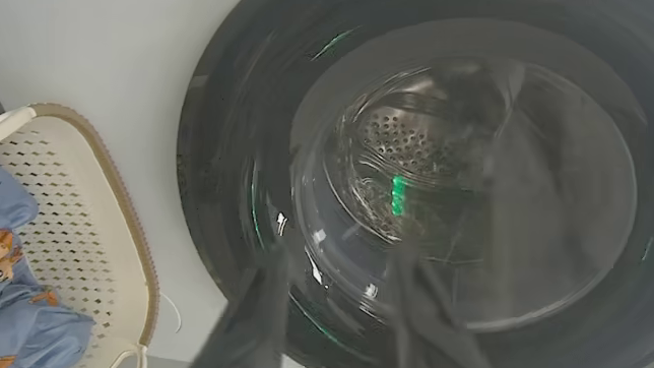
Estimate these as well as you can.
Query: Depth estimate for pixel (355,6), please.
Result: 12.8 in or so.
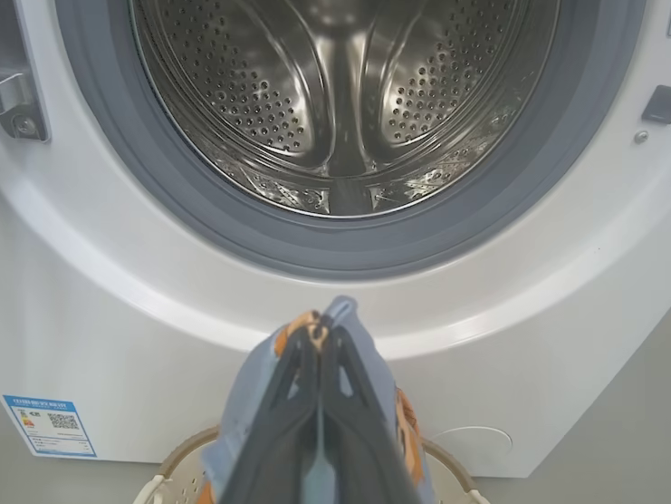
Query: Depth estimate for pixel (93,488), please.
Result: 18.2 in or so.
